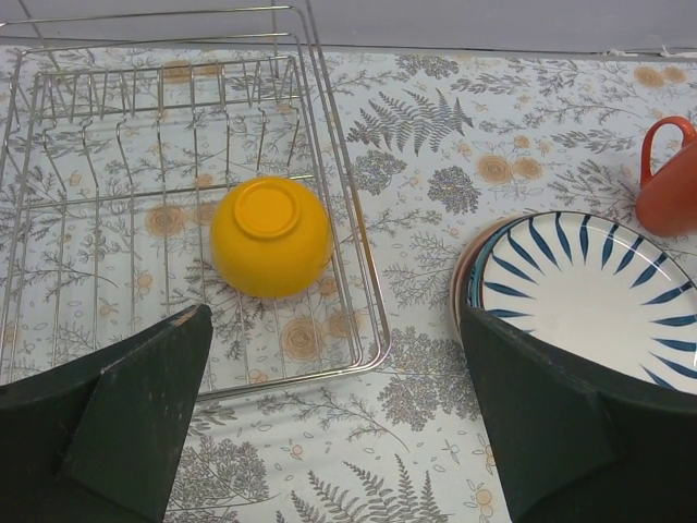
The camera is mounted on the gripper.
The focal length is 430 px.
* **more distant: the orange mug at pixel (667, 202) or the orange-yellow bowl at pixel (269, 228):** orange mug
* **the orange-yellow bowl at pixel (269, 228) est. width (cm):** 10
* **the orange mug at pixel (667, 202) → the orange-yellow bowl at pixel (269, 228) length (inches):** 16
